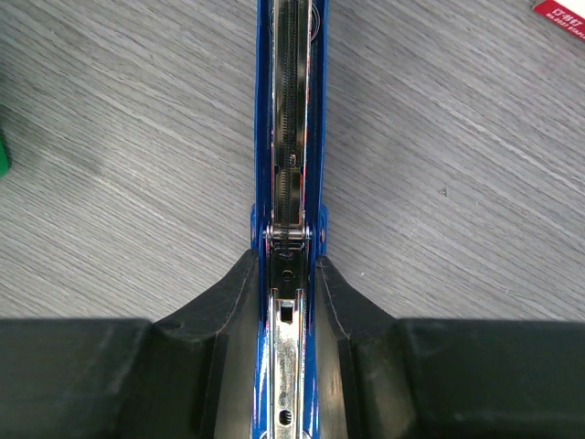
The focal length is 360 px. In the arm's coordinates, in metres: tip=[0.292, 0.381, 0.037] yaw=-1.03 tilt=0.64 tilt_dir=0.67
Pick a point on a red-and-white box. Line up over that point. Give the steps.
Red-and-white box: at (565, 17)
Where the gripper would land: (287, 262)
Offset right in the image ≈ 0.099 m
Offset up in the image ≈ 0.093 m
Image right, in the arm's axes = (cos(yaw), sin(yaw)) = (cos(-1.03), sin(-1.03)) = (0.515, -0.857)
Image up, in the arm's axes = (-sin(yaw), cos(yaw)) = (0.857, 0.515)
Move = offset right · image right + offset up · image up = 0.099 · (0.515, -0.857) + 0.093 · (0.857, 0.515) = (0.131, -0.037) m
Target = tip + move = (0.292, 0.381) + (0.131, -0.037) = (0.423, 0.344) m
Length of the move = √(0.131² + (-0.037)²) = 0.136 m
Lined up already (within 0.02 m)? 0.136 ≥ 0.02, so no
